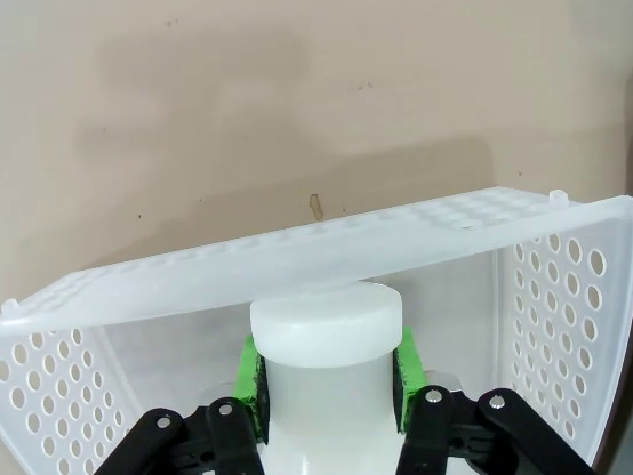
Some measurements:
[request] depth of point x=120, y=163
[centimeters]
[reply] 15.1
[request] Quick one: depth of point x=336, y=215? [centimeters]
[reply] 16.0
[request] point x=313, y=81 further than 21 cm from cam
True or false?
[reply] False
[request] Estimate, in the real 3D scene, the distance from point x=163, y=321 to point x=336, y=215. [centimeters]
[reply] 8.8
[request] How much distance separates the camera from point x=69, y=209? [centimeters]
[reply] 15.5
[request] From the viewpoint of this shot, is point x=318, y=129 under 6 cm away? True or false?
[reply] False
